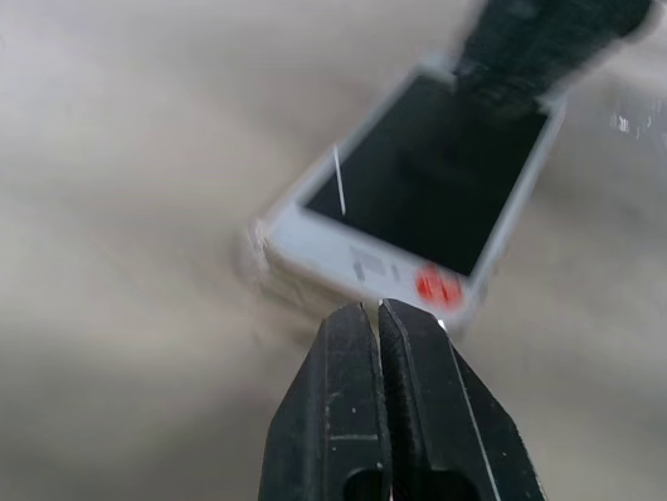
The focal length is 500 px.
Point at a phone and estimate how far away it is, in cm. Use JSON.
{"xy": [368, 233], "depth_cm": 13.1}
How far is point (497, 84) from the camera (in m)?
0.126
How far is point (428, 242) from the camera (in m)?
0.134
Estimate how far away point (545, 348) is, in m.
0.130
